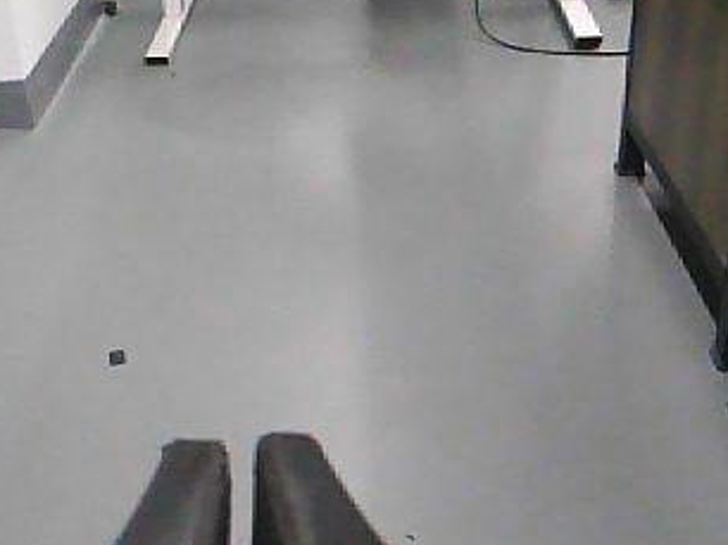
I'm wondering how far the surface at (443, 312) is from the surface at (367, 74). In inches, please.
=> around 42.4in
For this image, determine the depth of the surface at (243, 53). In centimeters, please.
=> around 300.0cm
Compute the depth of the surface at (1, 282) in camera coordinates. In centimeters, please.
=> around 201.9cm
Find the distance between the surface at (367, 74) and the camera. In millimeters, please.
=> around 2836mm
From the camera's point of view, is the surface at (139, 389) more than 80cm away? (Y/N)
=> Y
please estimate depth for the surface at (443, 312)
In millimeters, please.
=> around 1911mm
